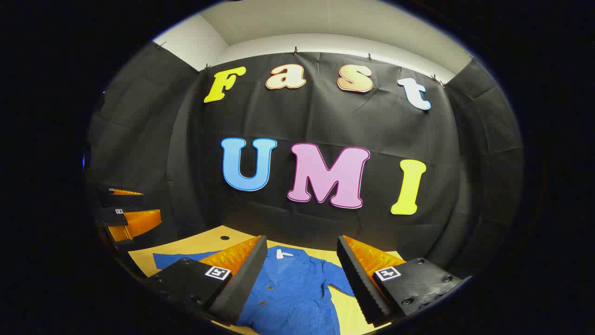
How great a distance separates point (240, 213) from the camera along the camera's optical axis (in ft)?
2.590

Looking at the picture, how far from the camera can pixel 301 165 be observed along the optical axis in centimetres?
68.9

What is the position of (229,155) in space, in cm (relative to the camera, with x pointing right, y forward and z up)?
(-38.1, 75.3, 10.0)

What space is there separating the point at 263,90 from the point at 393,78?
2.533 ft

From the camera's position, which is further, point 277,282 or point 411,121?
point 411,121

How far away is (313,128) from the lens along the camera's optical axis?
66.9 centimetres

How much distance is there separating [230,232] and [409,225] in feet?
3.449

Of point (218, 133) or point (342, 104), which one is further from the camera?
point (218, 133)

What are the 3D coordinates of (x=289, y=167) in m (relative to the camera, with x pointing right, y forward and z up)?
(-0.043, 0.703, 0.021)

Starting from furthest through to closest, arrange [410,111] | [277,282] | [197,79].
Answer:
[197,79], [410,111], [277,282]

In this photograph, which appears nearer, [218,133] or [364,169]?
[364,169]

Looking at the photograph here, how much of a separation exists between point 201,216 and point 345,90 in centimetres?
128.1

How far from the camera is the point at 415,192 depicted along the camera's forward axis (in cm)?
56.9

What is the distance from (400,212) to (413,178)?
20.4cm

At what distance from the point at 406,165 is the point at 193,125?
1.298 metres

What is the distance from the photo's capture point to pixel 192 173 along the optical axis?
806 mm

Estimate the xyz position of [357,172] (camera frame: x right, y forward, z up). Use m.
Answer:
(0.264, 0.636, -0.008)

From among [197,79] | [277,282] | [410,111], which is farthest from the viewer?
[197,79]

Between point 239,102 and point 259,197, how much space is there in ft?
2.042

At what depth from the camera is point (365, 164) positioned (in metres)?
0.628

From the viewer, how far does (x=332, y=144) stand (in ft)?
2.148

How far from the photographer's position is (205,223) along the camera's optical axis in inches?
33.98

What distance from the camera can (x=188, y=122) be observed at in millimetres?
749
